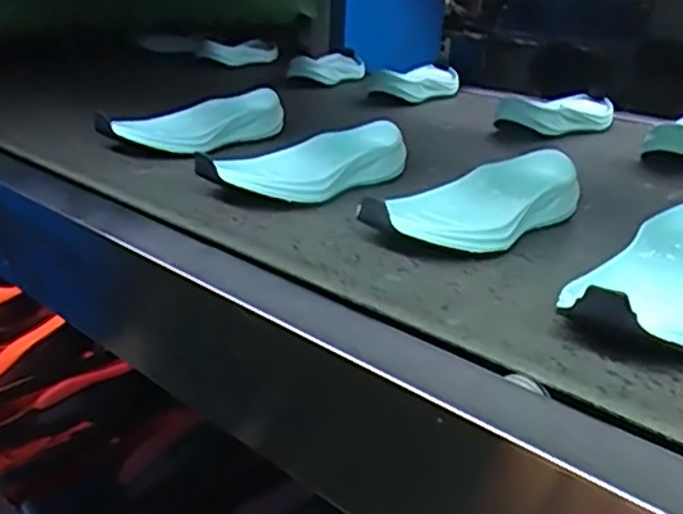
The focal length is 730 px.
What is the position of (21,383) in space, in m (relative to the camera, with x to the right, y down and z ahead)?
(-0.529, 0.209, 1.200)

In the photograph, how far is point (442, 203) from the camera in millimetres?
555

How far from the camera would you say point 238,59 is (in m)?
1.330

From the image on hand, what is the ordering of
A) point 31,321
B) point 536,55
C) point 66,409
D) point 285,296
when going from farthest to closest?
point 536,55 > point 31,321 > point 66,409 > point 285,296

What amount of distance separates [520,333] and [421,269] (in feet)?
0.327

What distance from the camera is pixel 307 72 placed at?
1.102 metres

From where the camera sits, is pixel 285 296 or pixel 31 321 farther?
pixel 31 321

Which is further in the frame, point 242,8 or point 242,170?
point 242,8

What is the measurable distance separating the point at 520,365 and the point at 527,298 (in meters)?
0.083

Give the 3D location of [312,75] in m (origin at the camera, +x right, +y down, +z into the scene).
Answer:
(-0.044, -0.276, 1.103)

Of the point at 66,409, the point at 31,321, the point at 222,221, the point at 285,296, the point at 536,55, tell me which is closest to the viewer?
the point at 285,296

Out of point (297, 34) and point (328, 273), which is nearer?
point (328, 273)

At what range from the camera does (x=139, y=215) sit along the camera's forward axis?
54.4 cm

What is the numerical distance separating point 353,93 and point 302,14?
283 millimetres

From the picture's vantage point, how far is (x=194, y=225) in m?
0.520

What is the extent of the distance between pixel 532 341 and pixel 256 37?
120.3 centimetres

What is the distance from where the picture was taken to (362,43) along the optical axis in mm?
1361

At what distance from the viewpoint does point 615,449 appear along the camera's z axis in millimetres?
308

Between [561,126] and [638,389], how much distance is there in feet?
1.841

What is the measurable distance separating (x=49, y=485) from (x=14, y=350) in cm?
30.3

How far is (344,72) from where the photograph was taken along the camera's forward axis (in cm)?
114.4

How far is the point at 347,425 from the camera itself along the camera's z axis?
25.53 inches

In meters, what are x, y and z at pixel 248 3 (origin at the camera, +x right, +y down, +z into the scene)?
(-0.169, -0.461, 1.322)
